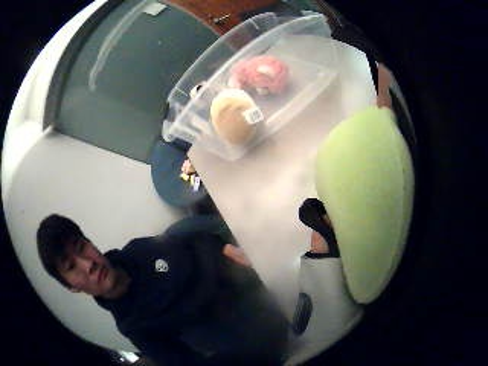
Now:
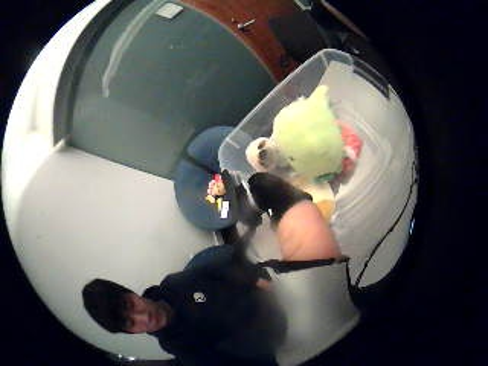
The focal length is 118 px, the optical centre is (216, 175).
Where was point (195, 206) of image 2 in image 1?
[170, 184]
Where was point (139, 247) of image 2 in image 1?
[114, 225]
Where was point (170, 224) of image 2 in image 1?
[146, 206]
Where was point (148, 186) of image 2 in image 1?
[127, 170]
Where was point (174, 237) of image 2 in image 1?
[150, 217]
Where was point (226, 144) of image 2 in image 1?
[173, 92]
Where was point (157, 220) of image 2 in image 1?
[134, 201]
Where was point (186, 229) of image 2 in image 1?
[163, 211]
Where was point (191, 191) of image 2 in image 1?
[166, 171]
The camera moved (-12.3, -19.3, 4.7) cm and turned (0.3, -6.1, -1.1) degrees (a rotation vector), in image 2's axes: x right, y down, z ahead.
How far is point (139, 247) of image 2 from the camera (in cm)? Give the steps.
Match in image 1: (114, 225)
Lens distortion: too large to triangulate
Estimated depth: about 74.5 cm
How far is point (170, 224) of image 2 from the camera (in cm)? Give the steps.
Match in image 1: (146, 206)
Lens distortion: too large to triangulate
Estimated depth: about 106.9 cm
